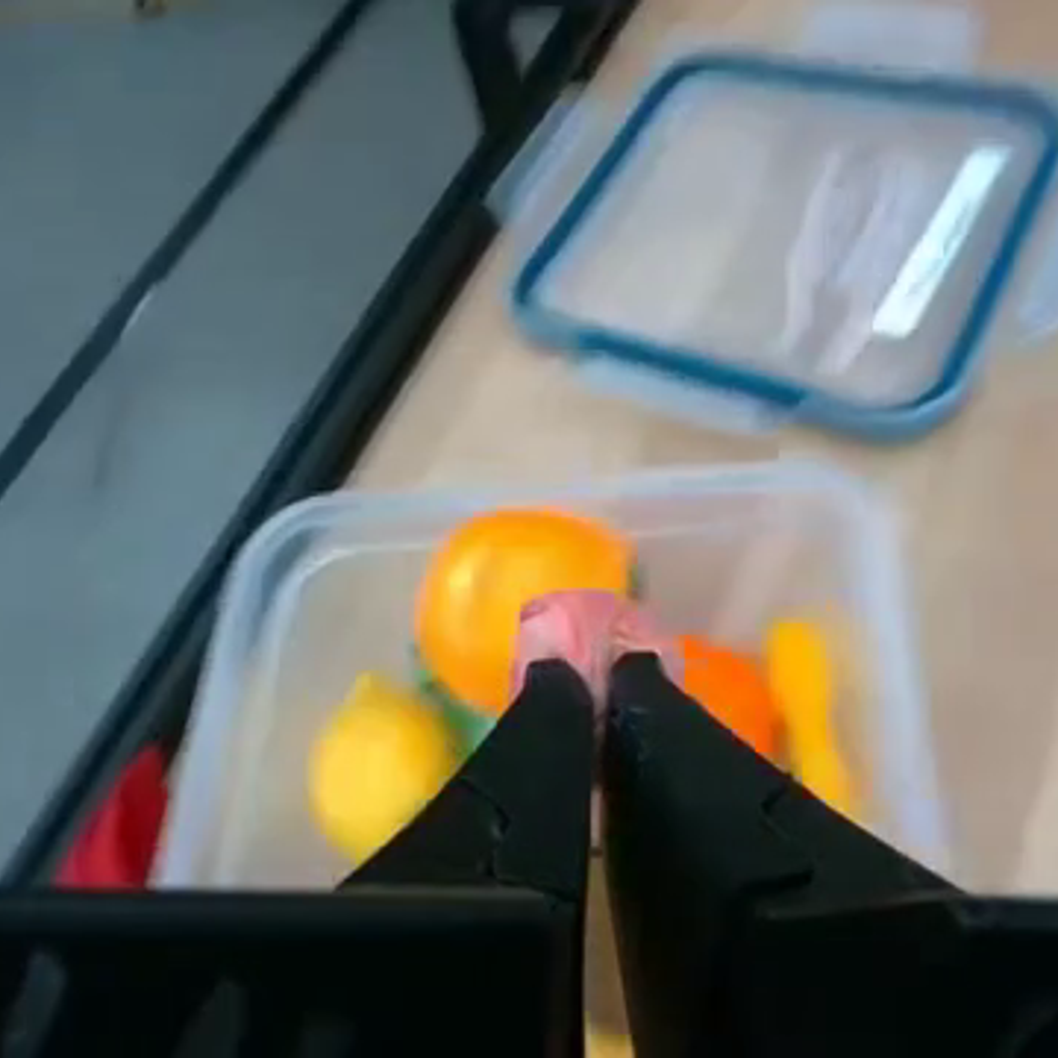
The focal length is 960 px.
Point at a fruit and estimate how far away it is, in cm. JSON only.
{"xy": [383, 762], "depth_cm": 24.8}
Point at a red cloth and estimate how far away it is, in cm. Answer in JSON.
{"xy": [116, 850], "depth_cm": 26.8}
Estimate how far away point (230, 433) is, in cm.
158.4
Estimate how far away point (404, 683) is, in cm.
28.1
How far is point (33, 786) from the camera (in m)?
1.333
